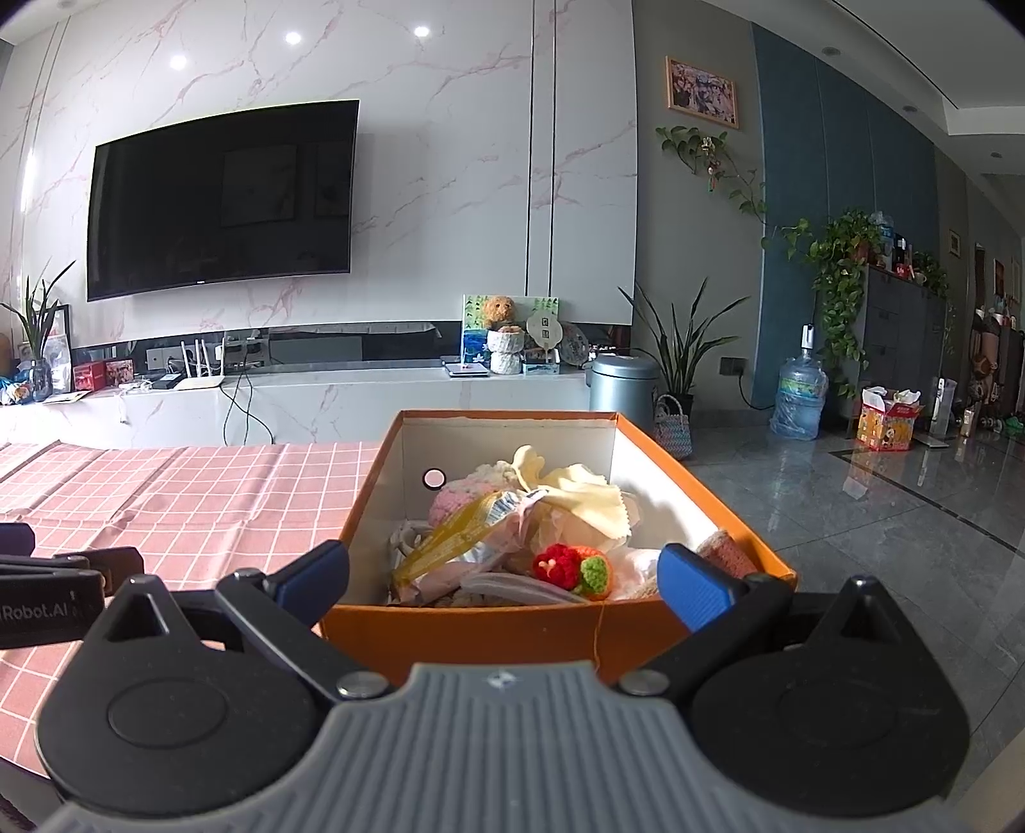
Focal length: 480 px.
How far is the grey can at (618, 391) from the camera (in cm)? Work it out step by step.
Actual size ~ 22.7 cm
Opposite edges: (590, 388), (654, 396)
Apparent size = sqrt((654 - 590)**2 + (396 - 388)**2) = 64 px
Distance = focal length * actual size / apparent size = 480 * 22.7 / 64 = 170.2 cm
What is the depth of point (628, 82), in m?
1.674
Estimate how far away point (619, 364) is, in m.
1.607
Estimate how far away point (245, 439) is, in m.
1.544
